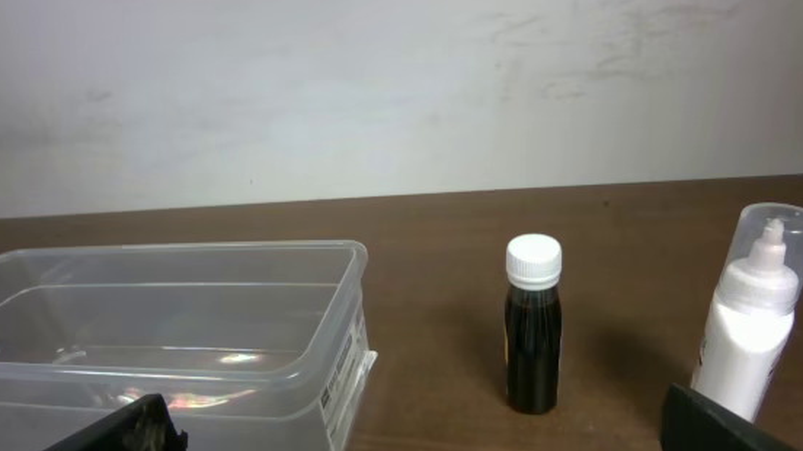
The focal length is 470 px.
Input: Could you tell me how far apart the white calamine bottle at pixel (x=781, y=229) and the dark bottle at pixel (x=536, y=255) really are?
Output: 4.2 in
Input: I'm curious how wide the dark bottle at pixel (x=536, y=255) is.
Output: 1.2 in
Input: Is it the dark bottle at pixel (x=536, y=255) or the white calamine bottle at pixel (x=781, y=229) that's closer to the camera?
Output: the white calamine bottle
